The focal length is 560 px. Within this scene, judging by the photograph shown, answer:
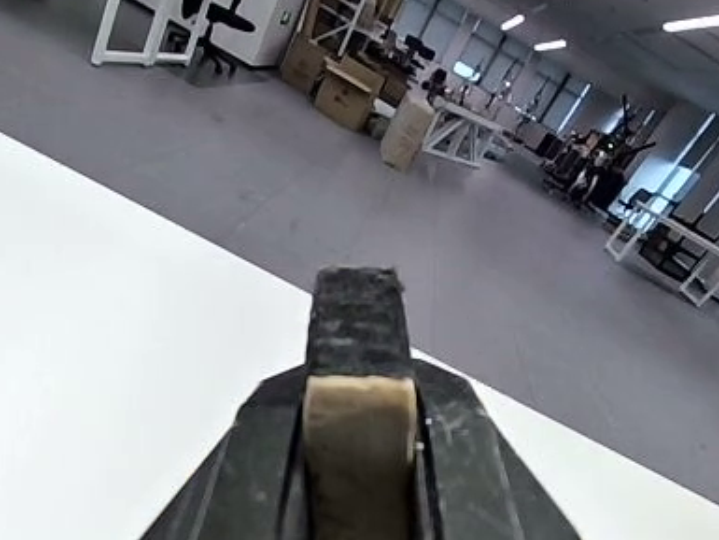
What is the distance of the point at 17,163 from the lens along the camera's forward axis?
444 mm

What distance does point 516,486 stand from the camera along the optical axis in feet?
0.197

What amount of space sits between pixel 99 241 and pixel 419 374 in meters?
0.376

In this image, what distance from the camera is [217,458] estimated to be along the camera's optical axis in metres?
0.064

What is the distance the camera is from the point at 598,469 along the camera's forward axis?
1.483ft

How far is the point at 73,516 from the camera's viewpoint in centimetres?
21.9

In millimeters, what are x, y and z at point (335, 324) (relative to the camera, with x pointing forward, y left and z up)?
(77, 3, -7)

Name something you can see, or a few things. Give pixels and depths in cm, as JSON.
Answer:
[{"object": "bar", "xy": [352, 486], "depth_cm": 6.6}]

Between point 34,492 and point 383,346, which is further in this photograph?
point 34,492

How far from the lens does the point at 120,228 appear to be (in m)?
0.431

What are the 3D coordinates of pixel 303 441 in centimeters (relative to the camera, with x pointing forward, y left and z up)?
(6.8, 0.7, -2.1)

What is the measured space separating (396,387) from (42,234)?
381 millimetres

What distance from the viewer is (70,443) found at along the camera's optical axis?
9.86 inches

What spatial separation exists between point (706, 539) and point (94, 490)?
47.0 cm

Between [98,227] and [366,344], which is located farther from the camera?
[98,227]

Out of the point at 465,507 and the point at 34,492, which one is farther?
the point at 34,492

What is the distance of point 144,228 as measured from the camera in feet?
1.467

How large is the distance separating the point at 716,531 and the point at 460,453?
1.741ft
